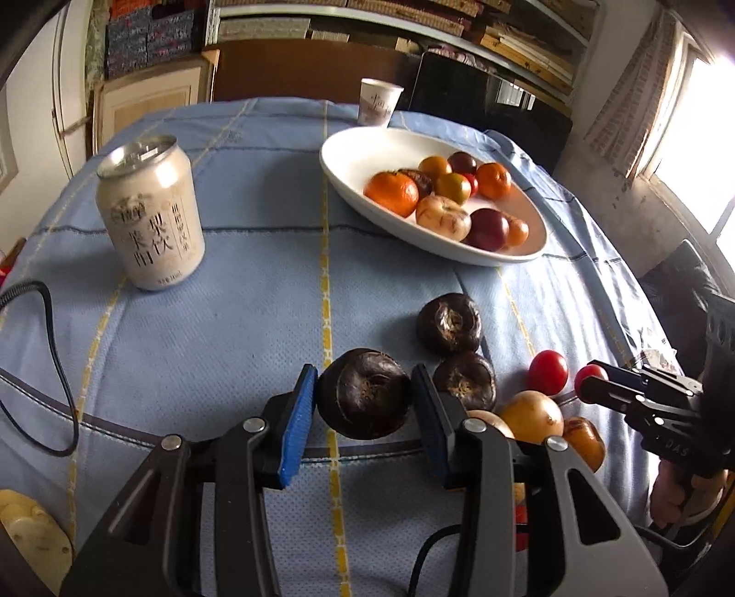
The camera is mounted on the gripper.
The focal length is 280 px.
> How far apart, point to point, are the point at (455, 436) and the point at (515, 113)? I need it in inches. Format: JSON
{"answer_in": 60.9}
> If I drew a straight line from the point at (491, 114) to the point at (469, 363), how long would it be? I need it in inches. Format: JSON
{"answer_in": 55.0}
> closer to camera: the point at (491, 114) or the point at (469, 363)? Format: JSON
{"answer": "point at (469, 363)"}
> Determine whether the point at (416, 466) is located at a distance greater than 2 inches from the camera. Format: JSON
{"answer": true}
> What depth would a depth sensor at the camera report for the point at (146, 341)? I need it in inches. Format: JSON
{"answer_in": 5.3}
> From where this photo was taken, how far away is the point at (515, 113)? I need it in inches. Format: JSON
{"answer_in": 40.2}
